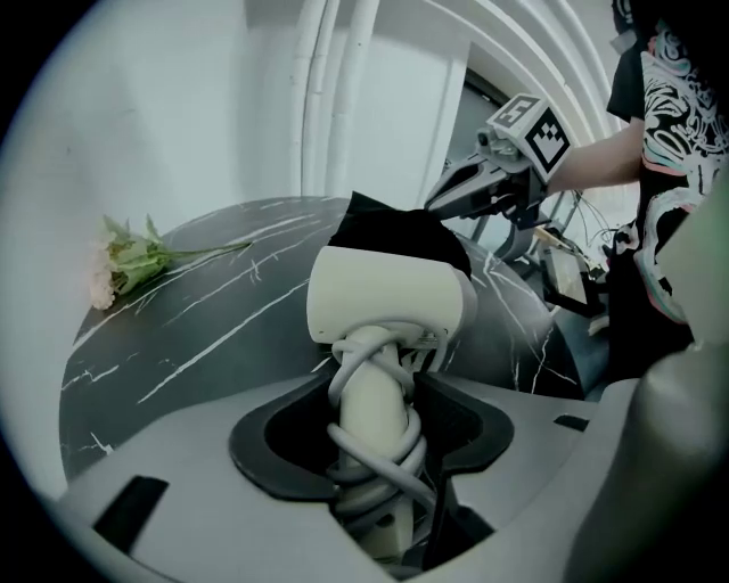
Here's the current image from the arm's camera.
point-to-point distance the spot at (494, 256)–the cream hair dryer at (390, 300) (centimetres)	39.5
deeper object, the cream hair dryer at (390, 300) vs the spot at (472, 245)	spot at (472, 245)
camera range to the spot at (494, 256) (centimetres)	36.0
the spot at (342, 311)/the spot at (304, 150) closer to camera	spot at (342, 311)
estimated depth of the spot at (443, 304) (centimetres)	11.9
